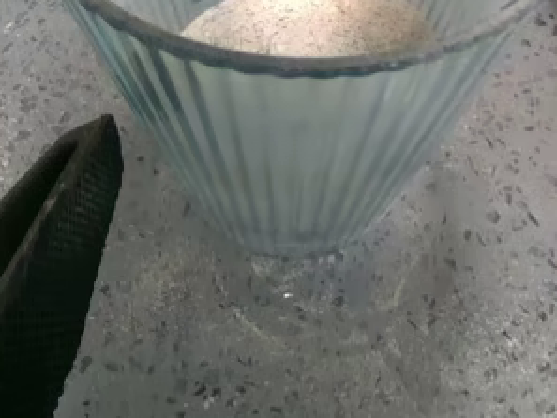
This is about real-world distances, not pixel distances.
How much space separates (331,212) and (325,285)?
0.049 m

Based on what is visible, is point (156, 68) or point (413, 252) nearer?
point (156, 68)

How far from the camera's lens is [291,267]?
0.172m

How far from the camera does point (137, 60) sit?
0.078 m

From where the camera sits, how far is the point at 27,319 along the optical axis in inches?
3.29

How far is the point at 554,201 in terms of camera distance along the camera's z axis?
17.8cm

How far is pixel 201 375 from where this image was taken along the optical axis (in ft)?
0.532

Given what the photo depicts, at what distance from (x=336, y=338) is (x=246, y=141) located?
0.297 ft

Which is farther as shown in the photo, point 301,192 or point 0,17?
point 0,17

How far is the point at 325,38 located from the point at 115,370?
0.359ft

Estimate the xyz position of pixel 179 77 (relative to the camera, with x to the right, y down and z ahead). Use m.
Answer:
(-0.012, -0.016, 0.075)

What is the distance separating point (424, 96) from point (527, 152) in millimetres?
117

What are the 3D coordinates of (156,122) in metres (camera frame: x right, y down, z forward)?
(-0.020, -0.014, 0.099)

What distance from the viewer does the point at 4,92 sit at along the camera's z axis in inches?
7.52

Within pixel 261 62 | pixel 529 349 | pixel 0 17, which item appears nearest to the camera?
pixel 261 62

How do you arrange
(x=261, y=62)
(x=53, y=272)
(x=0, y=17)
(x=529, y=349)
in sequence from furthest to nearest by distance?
(x=0, y=17) → (x=529, y=349) → (x=53, y=272) → (x=261, y=62)

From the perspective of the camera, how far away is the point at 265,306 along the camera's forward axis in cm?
16.8

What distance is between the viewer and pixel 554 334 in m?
0.165

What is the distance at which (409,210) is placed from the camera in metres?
0.177

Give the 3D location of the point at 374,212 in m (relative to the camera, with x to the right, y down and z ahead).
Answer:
(0.023, 0.001, 0.143)

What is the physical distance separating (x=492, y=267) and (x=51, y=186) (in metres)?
0.123

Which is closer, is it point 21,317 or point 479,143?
point 21,317

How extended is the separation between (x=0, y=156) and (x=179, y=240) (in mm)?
61
